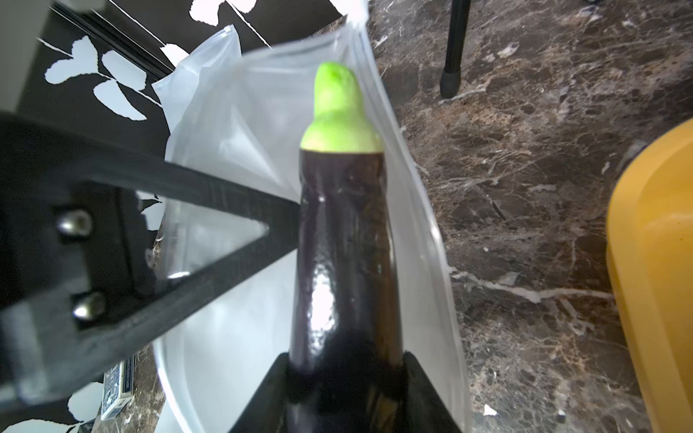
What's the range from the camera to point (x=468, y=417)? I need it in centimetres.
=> ~16.5 centimetres
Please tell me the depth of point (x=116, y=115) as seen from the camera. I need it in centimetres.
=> ~52.5 centimetres
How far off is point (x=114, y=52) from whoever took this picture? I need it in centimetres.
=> ~52.6 centimetres
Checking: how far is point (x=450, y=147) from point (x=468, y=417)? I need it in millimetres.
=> ~200 millimetres
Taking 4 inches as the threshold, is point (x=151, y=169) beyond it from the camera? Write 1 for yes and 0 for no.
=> 0
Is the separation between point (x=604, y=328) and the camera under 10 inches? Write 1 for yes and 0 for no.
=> 1
